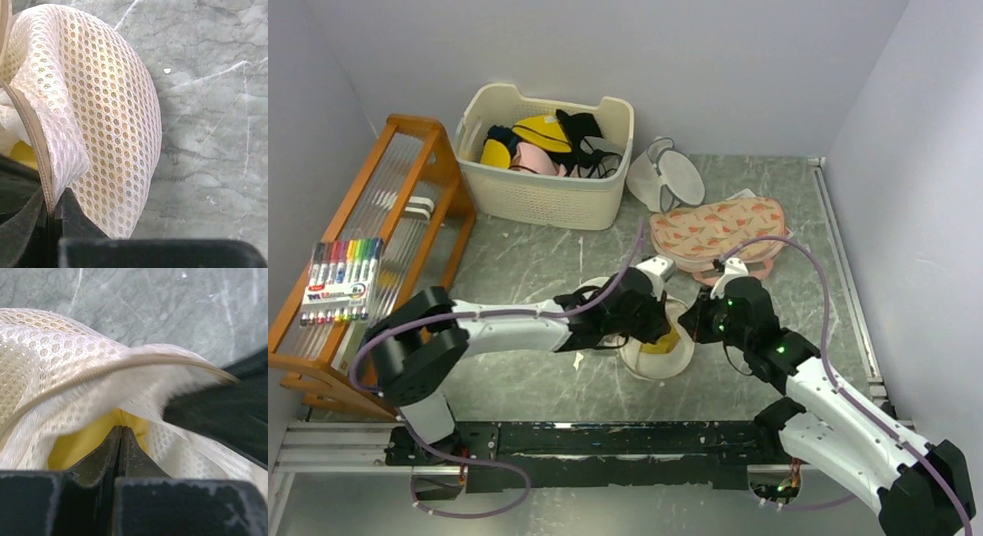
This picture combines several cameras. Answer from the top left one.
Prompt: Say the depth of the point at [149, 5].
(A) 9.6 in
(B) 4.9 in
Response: A

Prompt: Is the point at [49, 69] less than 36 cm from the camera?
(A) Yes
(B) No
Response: A

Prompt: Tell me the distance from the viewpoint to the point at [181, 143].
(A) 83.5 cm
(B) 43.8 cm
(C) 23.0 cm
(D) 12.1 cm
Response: C

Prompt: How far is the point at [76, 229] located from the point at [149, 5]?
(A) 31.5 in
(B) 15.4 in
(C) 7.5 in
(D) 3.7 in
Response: C

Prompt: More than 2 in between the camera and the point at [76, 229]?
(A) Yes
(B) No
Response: A

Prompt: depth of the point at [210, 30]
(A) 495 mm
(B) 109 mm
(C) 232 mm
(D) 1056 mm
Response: C

